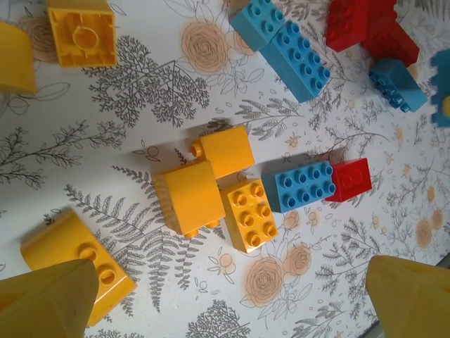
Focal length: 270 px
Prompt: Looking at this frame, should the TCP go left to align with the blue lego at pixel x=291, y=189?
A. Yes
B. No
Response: B

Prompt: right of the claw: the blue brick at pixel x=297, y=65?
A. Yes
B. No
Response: A

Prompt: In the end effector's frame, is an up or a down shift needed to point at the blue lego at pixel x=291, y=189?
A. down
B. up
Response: A

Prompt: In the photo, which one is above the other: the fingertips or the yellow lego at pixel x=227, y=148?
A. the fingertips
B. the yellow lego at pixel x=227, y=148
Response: B

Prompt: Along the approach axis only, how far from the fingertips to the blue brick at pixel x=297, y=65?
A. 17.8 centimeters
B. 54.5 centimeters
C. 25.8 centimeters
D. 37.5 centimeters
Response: A

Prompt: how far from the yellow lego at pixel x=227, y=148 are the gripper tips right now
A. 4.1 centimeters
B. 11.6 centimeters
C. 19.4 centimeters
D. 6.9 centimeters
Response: B

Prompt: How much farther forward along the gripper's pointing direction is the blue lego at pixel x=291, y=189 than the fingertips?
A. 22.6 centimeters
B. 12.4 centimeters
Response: B

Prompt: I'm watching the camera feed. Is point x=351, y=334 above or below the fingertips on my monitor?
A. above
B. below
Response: B

